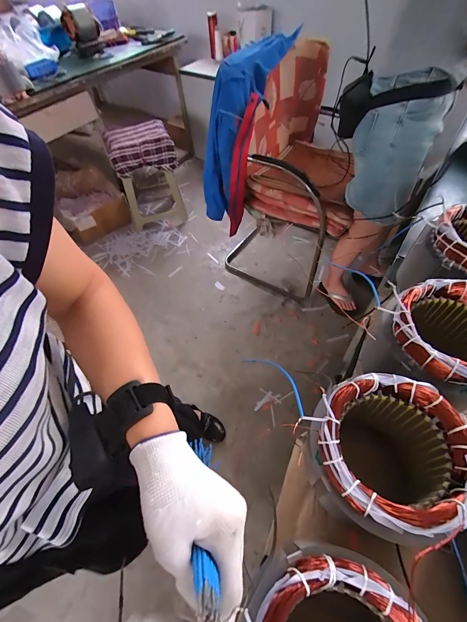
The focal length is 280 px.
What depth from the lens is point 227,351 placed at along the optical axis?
4.504 feet

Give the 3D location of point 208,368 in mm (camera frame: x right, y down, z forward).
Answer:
(-115, 262, 1285)

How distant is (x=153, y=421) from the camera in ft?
0.805

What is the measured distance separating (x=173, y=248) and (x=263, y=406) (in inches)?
45.15

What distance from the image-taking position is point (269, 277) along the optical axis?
1.676 metres

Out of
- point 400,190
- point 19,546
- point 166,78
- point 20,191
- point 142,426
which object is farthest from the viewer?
point 166,78

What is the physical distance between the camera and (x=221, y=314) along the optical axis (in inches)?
60.60

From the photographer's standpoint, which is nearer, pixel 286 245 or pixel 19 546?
pixel 19 546

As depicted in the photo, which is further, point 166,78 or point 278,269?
point 166,78

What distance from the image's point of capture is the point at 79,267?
280 millimetres

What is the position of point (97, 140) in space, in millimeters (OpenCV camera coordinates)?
(-864, -1085, 1807)

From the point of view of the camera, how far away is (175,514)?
7.90 inches

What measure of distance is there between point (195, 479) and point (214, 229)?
1775 millimetres

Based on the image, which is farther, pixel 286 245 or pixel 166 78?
pixel 166 78

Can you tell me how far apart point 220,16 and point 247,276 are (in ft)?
5.119

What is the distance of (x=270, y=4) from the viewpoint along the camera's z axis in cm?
138.5

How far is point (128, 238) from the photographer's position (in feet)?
6.192

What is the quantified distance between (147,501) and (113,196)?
2102mm

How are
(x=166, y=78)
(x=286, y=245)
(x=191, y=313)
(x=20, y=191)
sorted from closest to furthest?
(x=20, y=191) < (x=191, y=313) < (x=286, y=245) < (x=166, y=78)

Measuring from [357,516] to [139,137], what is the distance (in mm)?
1923

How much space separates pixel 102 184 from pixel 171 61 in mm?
857

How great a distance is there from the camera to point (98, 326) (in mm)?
283

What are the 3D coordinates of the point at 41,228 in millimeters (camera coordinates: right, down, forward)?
(-148, -64, 219)
